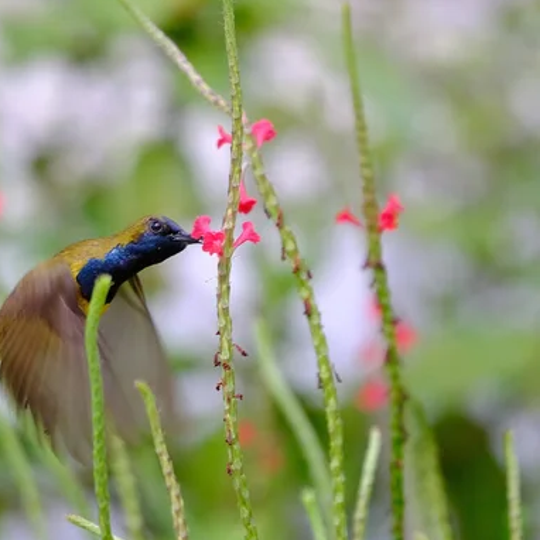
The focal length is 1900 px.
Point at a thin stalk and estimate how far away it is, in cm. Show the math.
Pixel: (293, 414)
Opposite edges: (255, 321), (330, 515)
Size in the image = sqrt((330 - 255)^2 + (515 - 321)^2) = 208 px
Physical size ≈ 9.3 cm
Depth = focal length * physical size / size in the image = 1900 * 9.3 / 208 = 85.0 cm
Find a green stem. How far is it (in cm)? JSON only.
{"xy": [225, 304], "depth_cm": 63.8}
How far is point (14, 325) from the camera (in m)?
0.771
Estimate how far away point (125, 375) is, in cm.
82.8
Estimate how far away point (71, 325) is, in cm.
78.5
